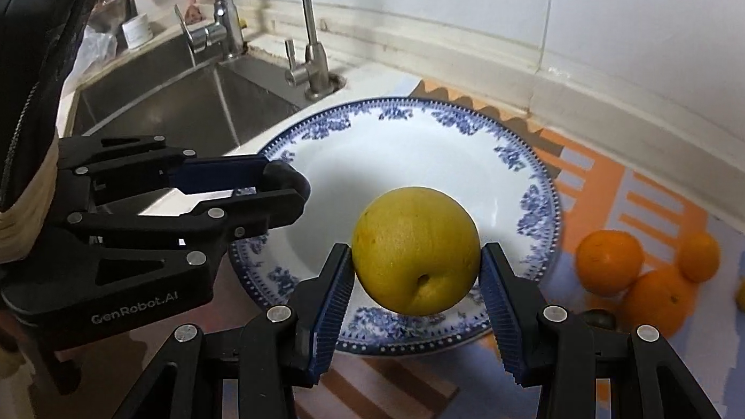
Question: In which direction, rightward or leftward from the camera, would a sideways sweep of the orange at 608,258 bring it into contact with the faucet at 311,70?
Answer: leftward

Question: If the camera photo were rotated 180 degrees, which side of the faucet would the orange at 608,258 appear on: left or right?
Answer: left

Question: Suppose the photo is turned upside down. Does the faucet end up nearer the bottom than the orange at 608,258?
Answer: yes

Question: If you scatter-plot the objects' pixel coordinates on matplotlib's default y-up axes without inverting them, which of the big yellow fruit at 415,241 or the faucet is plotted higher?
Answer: the big yellow fruit

